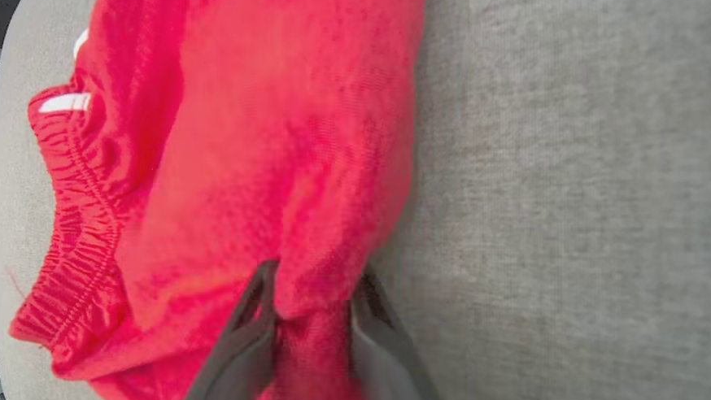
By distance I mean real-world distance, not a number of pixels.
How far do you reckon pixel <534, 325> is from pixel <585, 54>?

about 5.8cm

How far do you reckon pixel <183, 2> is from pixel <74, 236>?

about 10.0cm

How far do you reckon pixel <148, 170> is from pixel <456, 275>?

about 11.5cm

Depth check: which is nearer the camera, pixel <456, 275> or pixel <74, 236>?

pixel <456, 275>

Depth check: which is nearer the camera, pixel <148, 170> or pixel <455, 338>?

pixel <455, 338>

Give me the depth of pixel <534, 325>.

about 9.0cm

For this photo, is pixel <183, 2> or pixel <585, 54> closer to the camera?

pixel <585, 54>

